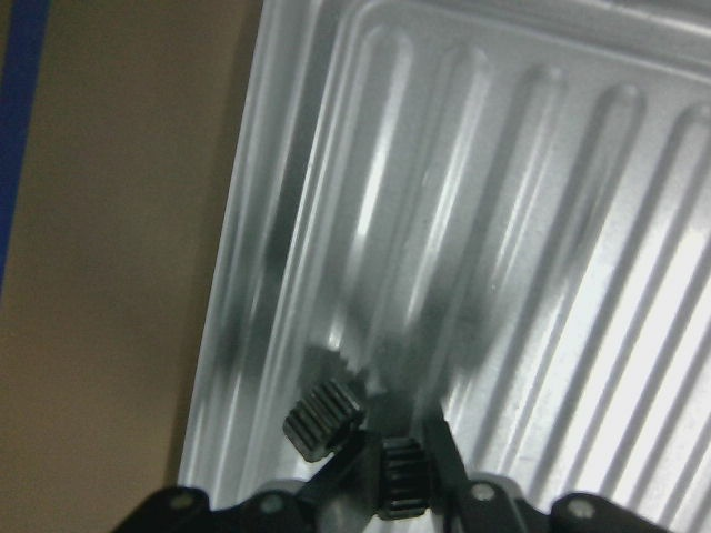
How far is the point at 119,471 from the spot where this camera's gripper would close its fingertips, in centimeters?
9.0

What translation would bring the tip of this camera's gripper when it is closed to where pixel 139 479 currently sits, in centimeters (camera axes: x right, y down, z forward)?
(-8.3, 1.1, 0.7)

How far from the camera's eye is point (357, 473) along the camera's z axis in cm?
12.5

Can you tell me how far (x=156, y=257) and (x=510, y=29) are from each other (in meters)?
0.11

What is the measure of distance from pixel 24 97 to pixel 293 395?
11.2 cm

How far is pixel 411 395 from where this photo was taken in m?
0.15

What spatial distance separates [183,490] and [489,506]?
2.44 inches

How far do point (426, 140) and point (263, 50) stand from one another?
0.155 ft

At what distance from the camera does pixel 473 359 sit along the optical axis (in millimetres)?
146

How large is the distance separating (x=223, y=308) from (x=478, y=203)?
0.08m

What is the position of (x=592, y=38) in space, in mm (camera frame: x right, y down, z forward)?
(57, -55, 124)

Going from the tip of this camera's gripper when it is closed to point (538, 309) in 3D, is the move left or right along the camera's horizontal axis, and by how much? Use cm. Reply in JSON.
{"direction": "right", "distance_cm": 3.7}

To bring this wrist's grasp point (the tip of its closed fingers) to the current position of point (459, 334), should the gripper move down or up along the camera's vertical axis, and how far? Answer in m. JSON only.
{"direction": "up", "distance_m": 0.039}

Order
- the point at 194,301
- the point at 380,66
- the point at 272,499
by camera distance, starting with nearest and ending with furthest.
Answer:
the point at 272,499, the point at 380,66, the point at 194,301

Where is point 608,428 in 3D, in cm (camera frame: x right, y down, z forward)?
(7.2, 4.6, 14.7)

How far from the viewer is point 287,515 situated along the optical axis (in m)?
0.10

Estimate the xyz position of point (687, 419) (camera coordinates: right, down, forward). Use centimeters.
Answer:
(9.3, 4.3, 14.5)

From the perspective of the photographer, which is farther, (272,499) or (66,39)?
(66,39)

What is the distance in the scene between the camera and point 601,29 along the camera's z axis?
123 mm

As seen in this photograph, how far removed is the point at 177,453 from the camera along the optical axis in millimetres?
164

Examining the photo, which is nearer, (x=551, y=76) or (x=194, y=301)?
(x=551, y=76)

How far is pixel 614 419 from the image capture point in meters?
0.15

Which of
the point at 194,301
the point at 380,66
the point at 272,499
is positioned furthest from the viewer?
the point at 194,301

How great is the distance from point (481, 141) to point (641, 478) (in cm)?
10.8

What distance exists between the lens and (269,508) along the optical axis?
105mm

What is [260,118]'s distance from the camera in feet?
0.45
